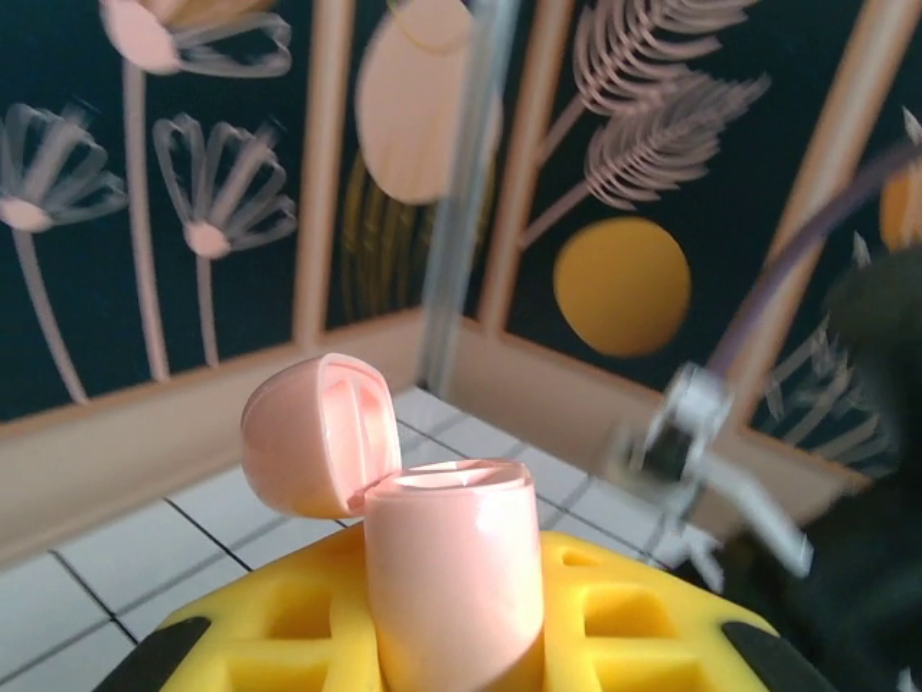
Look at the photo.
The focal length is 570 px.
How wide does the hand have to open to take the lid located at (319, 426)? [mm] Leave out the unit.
24
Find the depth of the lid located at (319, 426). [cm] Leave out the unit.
7.5
